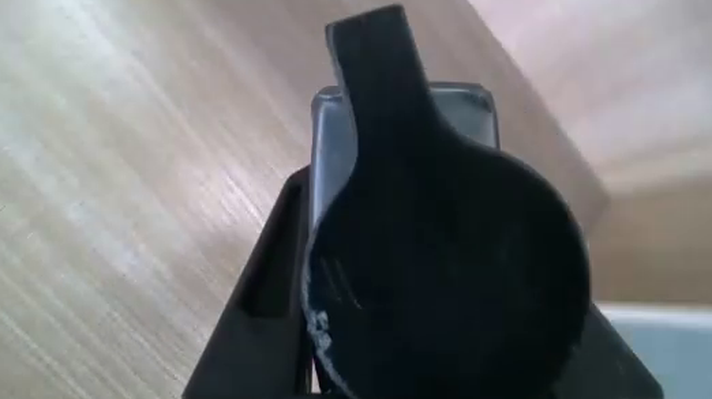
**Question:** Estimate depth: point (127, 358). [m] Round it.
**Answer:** 0.24 m.

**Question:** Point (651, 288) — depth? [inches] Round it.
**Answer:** 12 in.

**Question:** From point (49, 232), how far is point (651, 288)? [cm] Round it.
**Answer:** 37 cm.

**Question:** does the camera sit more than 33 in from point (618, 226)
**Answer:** No.

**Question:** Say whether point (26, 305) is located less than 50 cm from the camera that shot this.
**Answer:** Yes.

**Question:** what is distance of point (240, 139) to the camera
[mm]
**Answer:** 289 mm.

